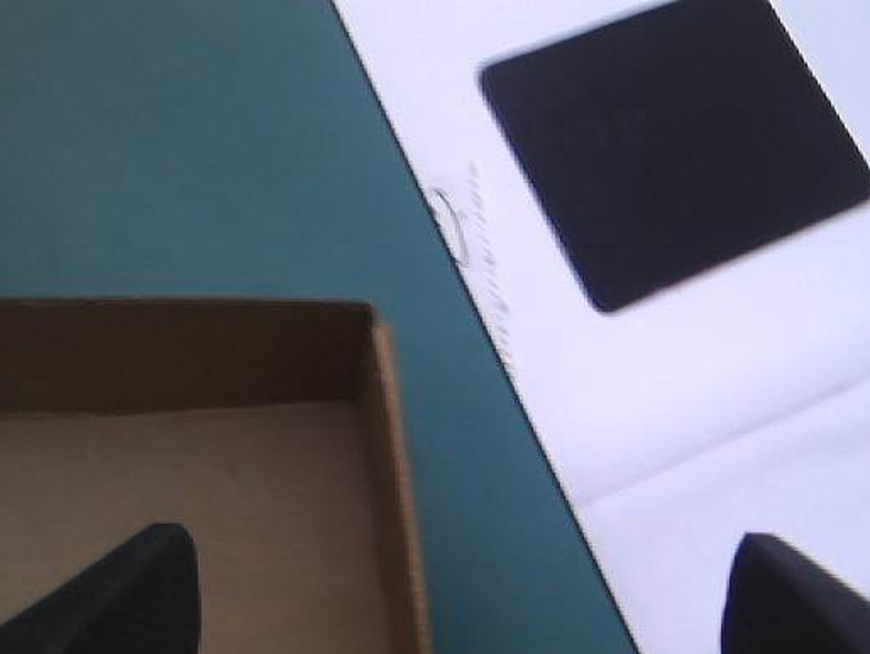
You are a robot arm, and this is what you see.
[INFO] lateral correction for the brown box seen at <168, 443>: left
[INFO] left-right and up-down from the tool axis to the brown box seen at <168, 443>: 5 in to the left / 3 in down
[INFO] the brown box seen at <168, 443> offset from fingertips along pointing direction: 8 in
